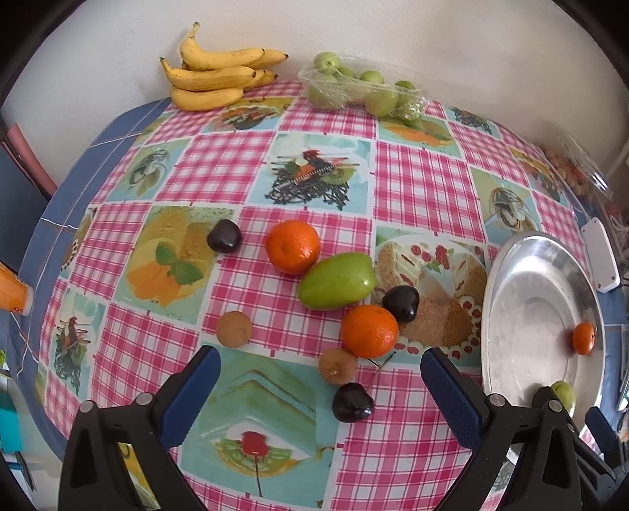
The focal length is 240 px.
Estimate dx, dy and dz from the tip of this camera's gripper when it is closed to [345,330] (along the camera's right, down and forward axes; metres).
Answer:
(0.017, 0.000, 0.022)

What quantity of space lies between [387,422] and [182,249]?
23.2cm

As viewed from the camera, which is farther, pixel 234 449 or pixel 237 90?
pixel 237 90

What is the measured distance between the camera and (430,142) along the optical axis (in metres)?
0.262

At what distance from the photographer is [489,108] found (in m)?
0.296

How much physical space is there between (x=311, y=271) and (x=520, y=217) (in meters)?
0.275

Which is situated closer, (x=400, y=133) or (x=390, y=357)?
(x=390, y=357)

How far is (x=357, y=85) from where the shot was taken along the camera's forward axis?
0.763ft

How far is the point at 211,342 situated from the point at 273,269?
0.079 meters

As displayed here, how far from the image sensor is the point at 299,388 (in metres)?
0.159

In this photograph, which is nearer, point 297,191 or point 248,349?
point 248,349

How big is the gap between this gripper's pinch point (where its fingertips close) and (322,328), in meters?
0.047

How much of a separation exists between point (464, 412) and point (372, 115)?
355 mm

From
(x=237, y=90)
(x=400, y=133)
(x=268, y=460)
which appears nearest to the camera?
(x=268, y=460)

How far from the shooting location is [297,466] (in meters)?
0.134

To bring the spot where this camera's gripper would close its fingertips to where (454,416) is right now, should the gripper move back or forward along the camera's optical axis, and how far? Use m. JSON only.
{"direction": "back", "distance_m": 0.060}

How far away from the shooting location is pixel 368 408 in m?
0.138

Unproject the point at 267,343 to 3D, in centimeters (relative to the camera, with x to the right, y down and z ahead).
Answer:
(-3.8, 5.0, 17.2)

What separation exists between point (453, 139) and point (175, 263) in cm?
38.8

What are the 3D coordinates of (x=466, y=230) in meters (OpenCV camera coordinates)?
(0.151, -0.048, 0.211)

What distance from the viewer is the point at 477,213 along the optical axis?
0.220 meters

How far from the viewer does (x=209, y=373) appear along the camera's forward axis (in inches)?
3.62

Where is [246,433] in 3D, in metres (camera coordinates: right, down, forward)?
(-0.053, 0.114, 0.144)

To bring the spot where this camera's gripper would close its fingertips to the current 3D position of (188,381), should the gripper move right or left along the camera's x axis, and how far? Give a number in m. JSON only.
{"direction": "left", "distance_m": 0.049}

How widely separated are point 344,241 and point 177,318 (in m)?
0.159

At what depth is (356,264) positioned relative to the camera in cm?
16.0

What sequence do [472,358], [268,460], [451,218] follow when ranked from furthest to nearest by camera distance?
1. [451,218]
2. [472,358]
3. [268,460]
